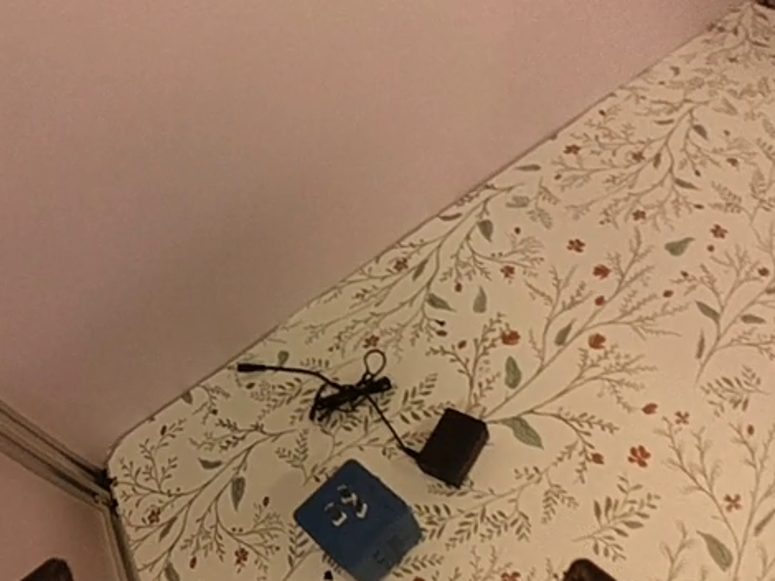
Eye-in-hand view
In reality, the black adapter at (457, 441) is 1.5 inches wide.
Measured from the camera, the black adapter at (457, 441) is 15.5 inches away.
The black adapter at (457, 441) and the blue cube at (355, 515) are 3.8 inches apart.
